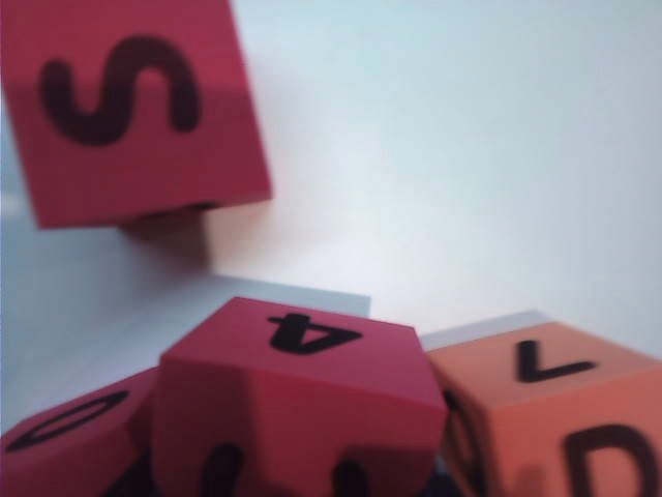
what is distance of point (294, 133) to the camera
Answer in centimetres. ~15.1 centimetres.
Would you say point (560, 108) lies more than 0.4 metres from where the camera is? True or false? False.
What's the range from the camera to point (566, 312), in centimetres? ~16.7 centimetres.
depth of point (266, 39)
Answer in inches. ~5.8 inches.
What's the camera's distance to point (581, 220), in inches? ~6.5 inches.
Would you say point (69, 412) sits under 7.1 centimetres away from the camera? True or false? False.
